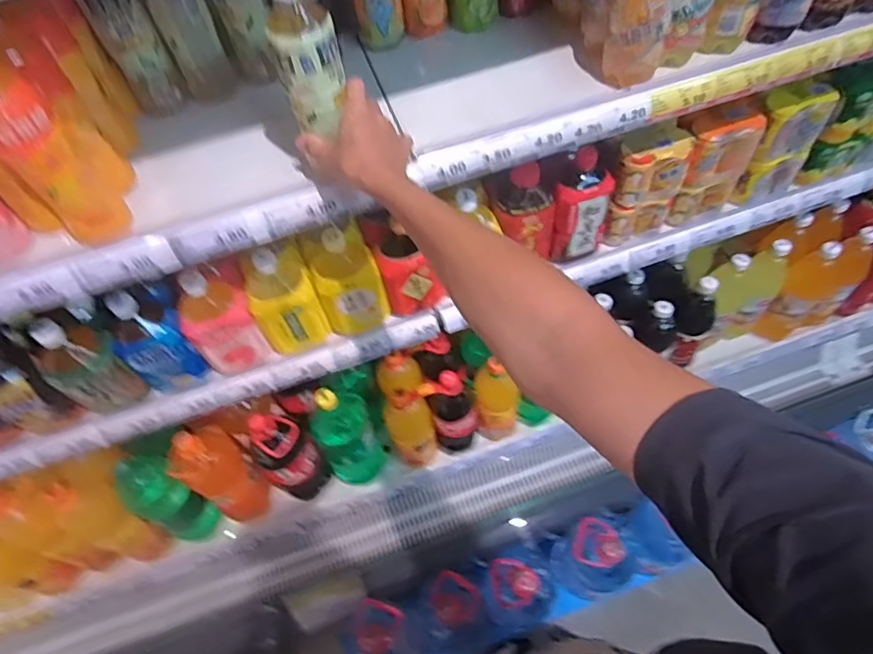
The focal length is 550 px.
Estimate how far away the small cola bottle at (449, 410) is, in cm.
107.5
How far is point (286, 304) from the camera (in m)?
0.78
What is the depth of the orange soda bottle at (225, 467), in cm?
104.8
